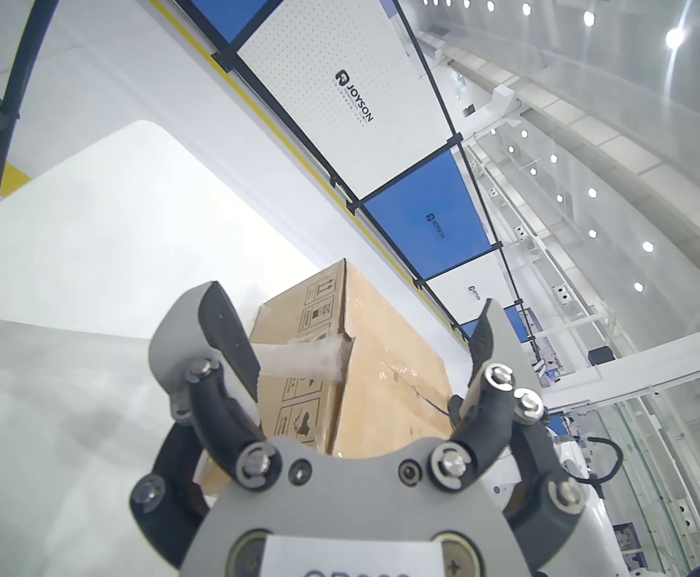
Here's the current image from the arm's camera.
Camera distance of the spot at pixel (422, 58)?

172 cm or so.

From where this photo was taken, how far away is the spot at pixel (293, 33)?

It's roughly 161 cm from the lens.

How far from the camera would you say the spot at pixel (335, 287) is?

The camera is 30 cm from the spot at pixel (335, 287).

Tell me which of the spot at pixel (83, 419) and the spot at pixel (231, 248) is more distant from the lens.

The spot at pixel (231, 248) is deeper.

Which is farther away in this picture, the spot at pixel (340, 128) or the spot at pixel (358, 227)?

Farther: the spot at pixel (358, 227)

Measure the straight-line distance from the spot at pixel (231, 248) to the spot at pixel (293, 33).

About 203 cm, straight-line.

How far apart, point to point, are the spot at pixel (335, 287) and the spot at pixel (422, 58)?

My estimate is 219 cm.

